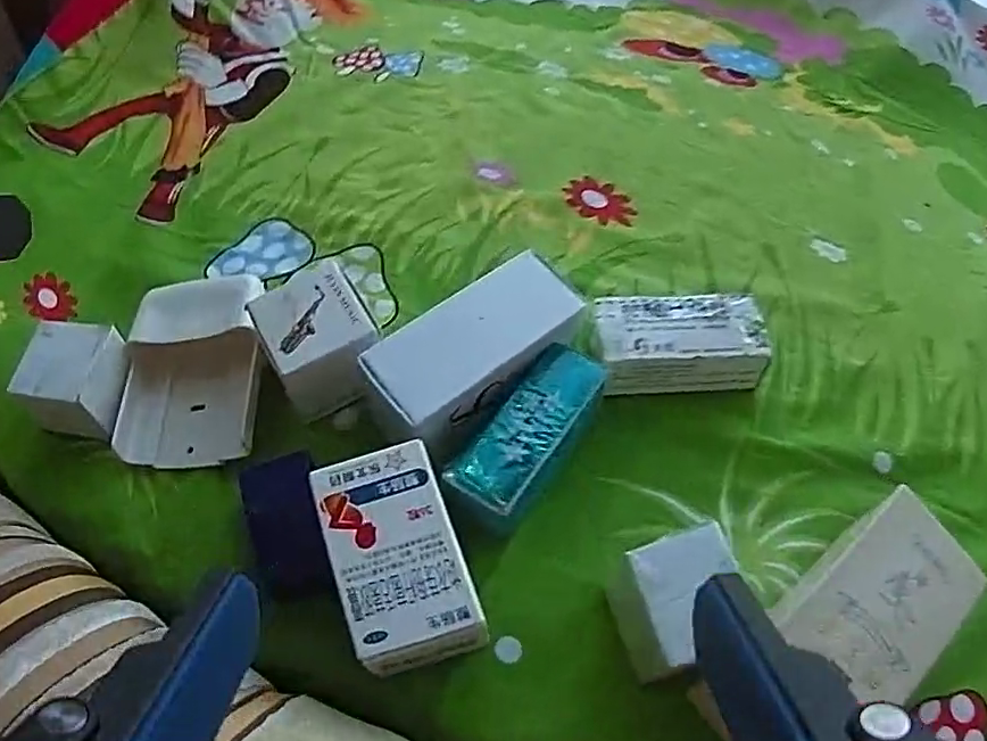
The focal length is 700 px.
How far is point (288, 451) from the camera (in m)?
0.277
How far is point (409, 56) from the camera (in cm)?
42.5
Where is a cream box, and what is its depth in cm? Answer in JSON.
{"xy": [881, 591], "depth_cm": 19.1}
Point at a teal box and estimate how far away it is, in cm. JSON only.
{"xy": [524, 436], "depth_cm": 24.4}
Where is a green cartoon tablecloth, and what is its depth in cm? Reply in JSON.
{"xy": [807, 273], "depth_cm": 32.5}
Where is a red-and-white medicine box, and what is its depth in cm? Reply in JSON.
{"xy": [398, 557], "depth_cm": 21.4}
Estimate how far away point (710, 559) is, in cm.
20.6
